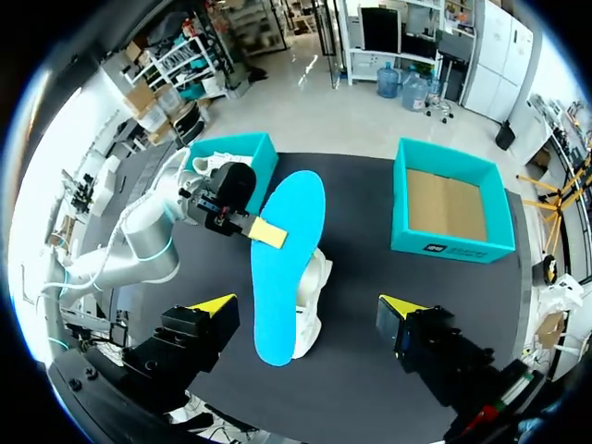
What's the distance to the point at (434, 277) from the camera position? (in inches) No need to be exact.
18in

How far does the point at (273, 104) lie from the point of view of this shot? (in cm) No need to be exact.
219cm

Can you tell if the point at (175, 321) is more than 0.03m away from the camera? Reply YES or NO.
YES

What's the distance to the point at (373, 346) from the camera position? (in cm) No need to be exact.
42cm

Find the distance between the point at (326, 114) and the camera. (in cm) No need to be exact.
191cm

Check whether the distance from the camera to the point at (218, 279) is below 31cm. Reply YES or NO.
NO

